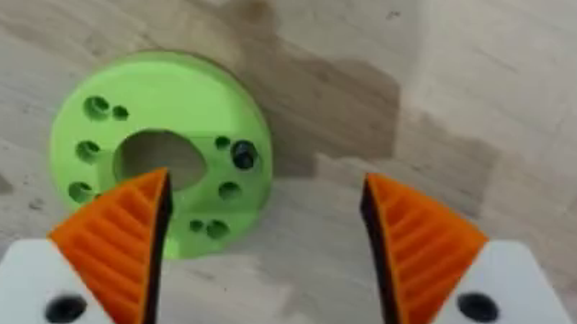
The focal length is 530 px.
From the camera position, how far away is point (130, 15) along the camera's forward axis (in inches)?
7.73

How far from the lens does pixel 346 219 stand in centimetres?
24.1

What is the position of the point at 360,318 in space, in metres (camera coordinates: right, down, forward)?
(0.036, 0.080, 0.268)

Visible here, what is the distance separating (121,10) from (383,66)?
0.10m

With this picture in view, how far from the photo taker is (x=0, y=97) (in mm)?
209

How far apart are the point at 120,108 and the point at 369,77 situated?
98 mm

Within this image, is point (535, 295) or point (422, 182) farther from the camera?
point (422, 182)

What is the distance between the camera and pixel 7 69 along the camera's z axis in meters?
0.20

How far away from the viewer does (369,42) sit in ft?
0.67

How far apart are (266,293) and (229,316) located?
2.4 cm

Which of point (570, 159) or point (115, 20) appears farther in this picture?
point (570, 159)

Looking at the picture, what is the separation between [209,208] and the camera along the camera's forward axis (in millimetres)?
214

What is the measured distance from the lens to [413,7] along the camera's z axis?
7.82 inches

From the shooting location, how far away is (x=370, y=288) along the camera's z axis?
10.21 inches

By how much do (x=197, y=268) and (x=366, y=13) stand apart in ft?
0.46

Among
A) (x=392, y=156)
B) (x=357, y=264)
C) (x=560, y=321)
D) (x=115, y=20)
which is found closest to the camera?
(x=560, y=321)

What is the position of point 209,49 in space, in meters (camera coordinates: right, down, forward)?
(-0.031, -0.043, 0.203)

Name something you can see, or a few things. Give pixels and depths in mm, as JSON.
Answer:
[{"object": "green disc", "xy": [158, 154], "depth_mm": 219}]
